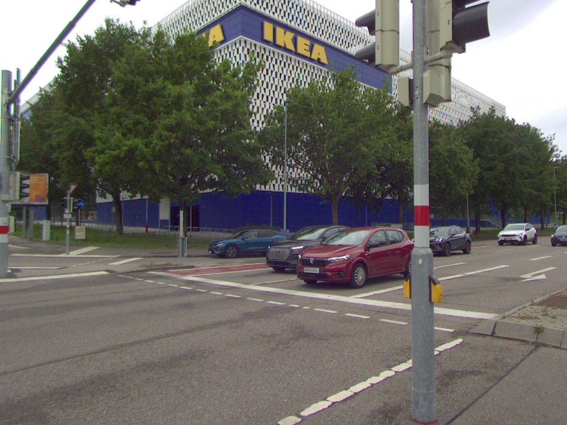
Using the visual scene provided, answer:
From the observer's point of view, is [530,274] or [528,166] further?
[528,166]

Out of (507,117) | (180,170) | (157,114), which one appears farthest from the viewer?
(507,117)

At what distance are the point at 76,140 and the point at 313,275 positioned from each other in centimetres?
2854

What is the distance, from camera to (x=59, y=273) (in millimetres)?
13090

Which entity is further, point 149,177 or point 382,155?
point 382,155

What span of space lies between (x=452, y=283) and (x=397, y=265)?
185cm

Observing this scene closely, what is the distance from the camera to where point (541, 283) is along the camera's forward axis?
9980mm

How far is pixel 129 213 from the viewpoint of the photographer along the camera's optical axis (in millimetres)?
64941

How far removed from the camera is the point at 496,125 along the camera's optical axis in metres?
54.1

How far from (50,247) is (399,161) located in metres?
28.4

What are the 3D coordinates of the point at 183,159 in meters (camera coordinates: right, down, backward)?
(-6.38, -3.23, -26.19)

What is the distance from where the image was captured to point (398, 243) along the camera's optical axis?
11.8 m

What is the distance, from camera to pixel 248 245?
2227 centimetres

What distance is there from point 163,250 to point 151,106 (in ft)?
33.5

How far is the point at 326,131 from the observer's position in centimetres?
2800

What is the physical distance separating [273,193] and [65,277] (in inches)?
1448

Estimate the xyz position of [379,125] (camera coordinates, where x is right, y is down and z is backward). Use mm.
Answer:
(7965, -6938, -34444)

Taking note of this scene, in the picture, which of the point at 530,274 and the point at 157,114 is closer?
the point at 530,274

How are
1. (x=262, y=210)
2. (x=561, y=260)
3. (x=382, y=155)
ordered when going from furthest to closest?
(x=262, y=210) > (x=382, y=155) > (x=561, y=260)

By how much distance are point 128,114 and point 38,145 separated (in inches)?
877

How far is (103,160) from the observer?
26.8m

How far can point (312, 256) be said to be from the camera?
405 inches

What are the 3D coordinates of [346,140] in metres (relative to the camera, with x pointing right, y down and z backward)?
(4.97, -5.46, -32.44)
